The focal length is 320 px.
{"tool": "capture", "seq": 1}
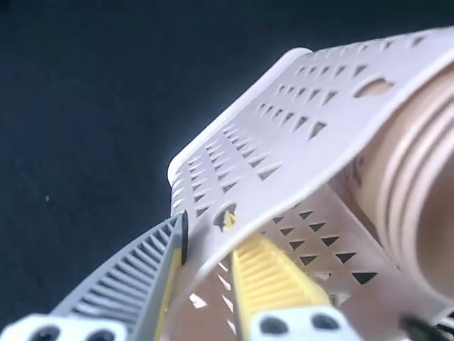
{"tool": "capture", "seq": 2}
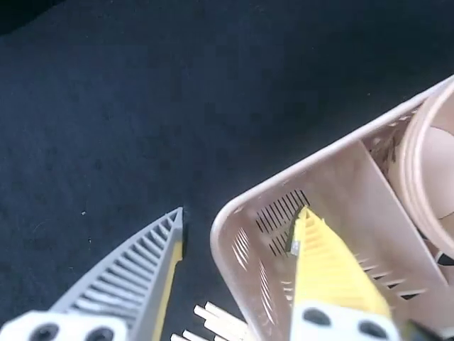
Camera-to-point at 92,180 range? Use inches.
11.9
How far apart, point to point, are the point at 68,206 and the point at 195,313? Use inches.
6.0
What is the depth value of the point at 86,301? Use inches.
3.2
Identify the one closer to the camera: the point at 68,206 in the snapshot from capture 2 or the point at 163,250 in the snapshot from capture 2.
point at 163,250 in the snapshot from capture 2
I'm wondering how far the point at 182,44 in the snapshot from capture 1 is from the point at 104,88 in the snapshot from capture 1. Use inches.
3.4
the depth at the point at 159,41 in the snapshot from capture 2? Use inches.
12.1
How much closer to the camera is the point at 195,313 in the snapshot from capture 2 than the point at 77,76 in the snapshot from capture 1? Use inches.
1.7
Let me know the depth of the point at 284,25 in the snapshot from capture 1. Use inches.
11.7
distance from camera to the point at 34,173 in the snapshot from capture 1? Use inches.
12.5
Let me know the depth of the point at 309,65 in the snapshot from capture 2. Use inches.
11.2
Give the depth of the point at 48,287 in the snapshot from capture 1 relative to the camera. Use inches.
12.2
